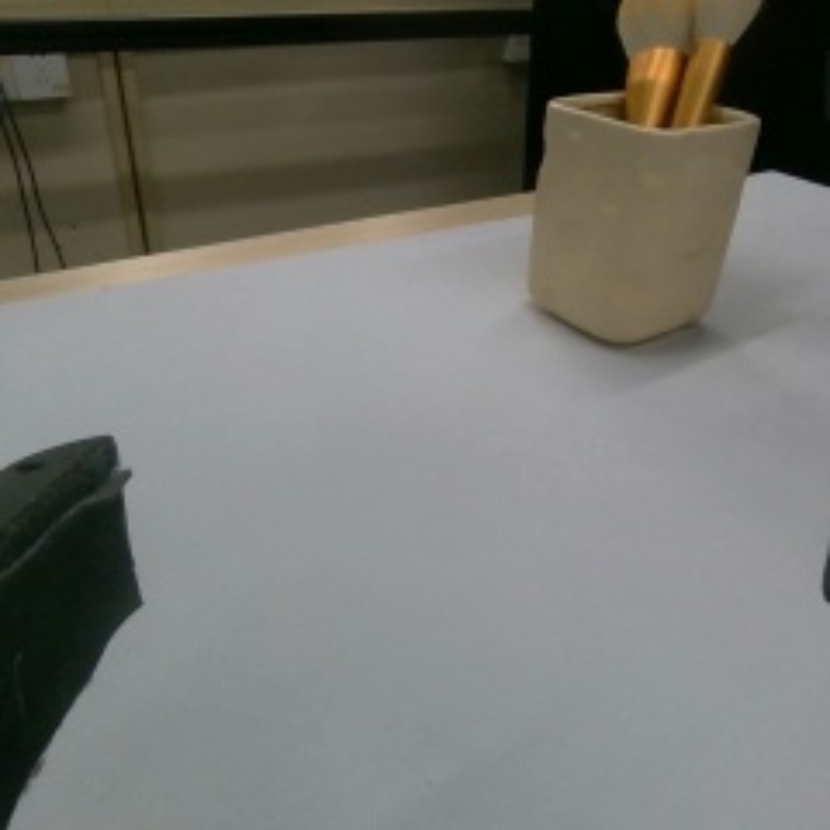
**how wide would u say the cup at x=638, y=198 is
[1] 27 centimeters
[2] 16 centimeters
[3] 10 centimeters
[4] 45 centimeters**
3

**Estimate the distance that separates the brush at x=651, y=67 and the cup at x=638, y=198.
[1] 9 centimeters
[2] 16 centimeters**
1

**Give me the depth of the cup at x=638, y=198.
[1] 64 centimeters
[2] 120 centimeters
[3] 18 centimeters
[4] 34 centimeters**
4

